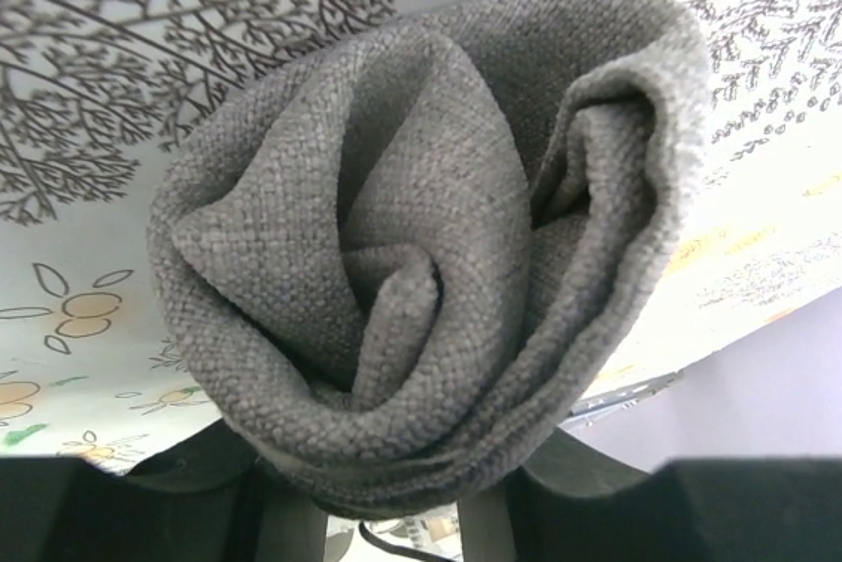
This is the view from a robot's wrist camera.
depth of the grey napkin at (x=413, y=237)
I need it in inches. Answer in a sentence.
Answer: The range from the camera to the grey napkin at (x=413, y=237) is 2.9 in.
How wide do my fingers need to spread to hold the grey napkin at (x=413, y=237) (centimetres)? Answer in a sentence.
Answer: The real width of the grey napkin at (x=413, y=237) is roughly 6.3 cm.
